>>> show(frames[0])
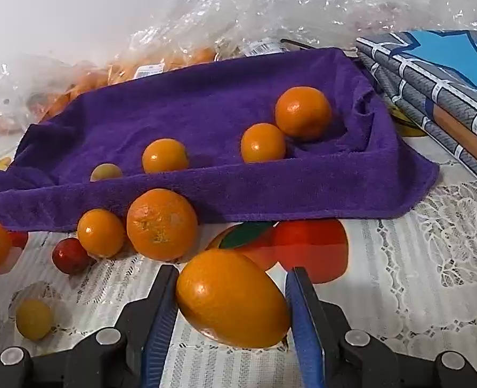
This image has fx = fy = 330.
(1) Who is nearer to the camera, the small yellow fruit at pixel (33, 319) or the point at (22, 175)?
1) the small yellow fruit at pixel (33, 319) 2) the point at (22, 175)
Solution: 1)
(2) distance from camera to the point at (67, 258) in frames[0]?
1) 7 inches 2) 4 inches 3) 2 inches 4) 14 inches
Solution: 1)
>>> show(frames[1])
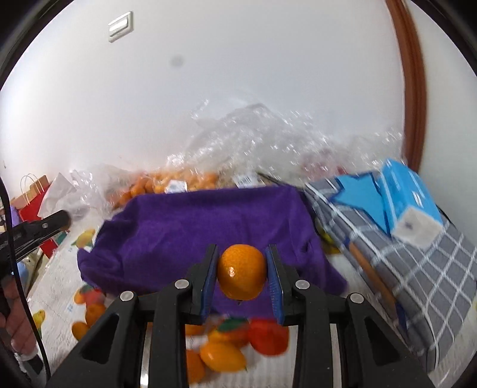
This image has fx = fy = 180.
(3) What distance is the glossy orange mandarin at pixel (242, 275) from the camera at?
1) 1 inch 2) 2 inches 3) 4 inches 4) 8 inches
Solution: 3)
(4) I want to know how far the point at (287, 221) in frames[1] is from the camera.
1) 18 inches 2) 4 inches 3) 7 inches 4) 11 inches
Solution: 4)
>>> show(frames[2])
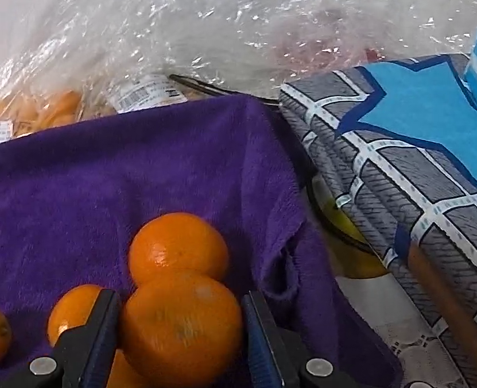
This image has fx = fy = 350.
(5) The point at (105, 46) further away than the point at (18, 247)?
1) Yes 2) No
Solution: 1)
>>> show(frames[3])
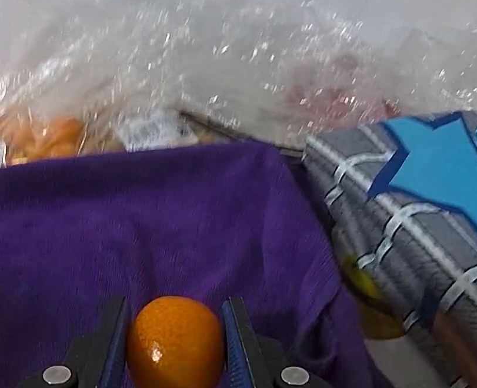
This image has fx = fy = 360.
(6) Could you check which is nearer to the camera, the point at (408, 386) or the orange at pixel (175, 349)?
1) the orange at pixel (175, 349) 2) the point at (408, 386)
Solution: 1)
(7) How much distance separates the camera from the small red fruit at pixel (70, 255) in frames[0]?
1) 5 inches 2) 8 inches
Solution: 2)
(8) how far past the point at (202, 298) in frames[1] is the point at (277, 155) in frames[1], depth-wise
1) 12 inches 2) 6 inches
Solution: 1)
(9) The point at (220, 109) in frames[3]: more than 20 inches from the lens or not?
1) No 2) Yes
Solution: 1)
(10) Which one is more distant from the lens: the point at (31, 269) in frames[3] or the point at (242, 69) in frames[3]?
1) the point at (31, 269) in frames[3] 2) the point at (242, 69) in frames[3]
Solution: 2)
